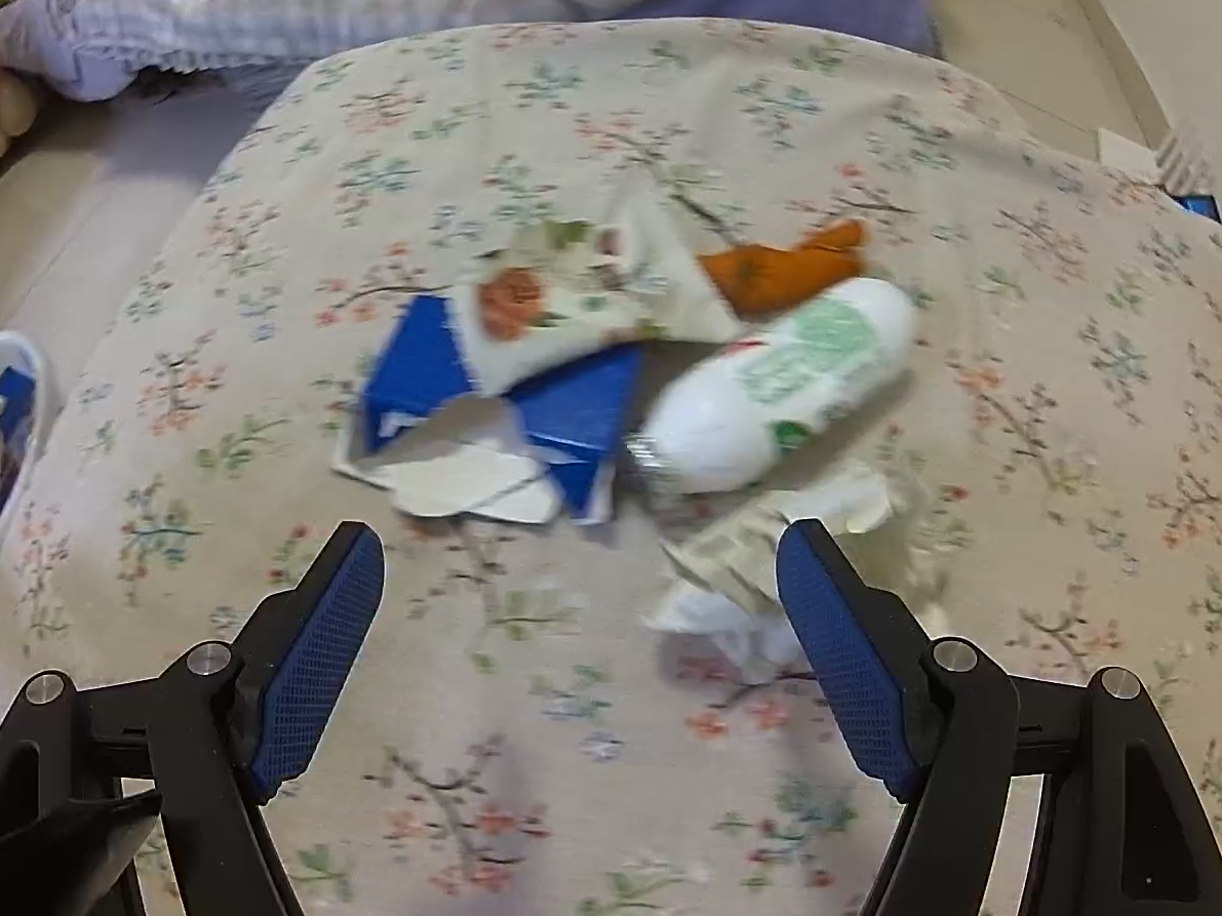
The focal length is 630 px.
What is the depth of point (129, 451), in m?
0.23
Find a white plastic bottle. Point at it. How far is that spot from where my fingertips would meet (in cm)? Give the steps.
Where the fingertips would meet: pixel (588, 540), depth ~ 12.9 cm
White plastic bottle: pixel (774, 390), depth ~ 18.7 cm
Forward = object depth - fingertip depth = 18.7 - 12.9 = 5.8 cm
Right of the fingertips ~ 5.7 cm
Down from the fingertips ~ -2.9 cm
Total distance = sqrt(forward**2 + right**2 + down**2) = sqrt(5.8**2 + 5.7**2 + (-2.9)**2) = 8.6 cm
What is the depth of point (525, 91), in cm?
32.8
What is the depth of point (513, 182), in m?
0.29
